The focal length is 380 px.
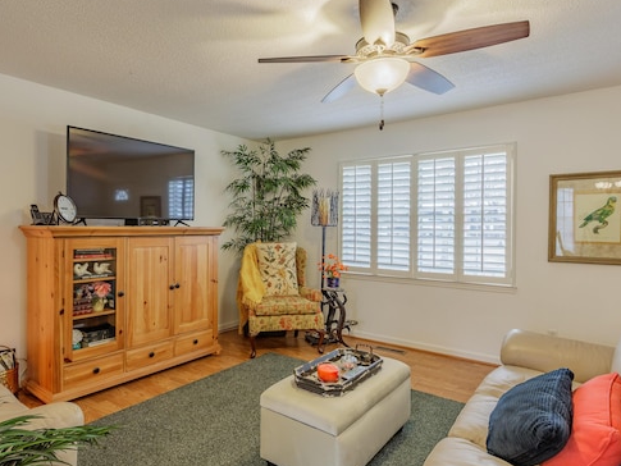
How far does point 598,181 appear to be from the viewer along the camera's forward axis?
337cm

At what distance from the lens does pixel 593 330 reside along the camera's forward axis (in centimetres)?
343

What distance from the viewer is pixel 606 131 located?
3.35 m

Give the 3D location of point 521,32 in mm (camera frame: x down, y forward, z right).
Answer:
(-879, 1757, 919)

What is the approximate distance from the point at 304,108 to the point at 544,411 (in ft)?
9.95

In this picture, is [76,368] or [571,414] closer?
[571,414]

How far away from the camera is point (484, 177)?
12.6ft

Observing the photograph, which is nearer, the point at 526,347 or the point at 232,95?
the point at 526,347

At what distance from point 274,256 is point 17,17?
10.2 ft

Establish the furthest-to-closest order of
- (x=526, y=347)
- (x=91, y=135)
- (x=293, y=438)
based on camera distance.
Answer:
(x=91, y=135) → (x=526, y=347) → (x=293, y=438)

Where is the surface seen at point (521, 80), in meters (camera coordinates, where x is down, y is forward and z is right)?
(-1.18, 3.10, 1.62)

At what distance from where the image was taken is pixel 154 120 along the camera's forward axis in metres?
3.88

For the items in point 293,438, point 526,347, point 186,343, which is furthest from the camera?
point 186,343

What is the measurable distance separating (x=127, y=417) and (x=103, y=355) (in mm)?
638

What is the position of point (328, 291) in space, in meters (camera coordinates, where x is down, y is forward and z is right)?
(0.65, 4.26, 0.18)

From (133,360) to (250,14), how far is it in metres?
2.78

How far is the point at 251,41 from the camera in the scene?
2.35m

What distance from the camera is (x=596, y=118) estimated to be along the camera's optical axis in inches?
133

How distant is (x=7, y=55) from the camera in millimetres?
2426

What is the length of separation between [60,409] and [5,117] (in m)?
2.48

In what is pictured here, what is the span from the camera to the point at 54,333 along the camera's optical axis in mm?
2648

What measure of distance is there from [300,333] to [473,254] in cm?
217
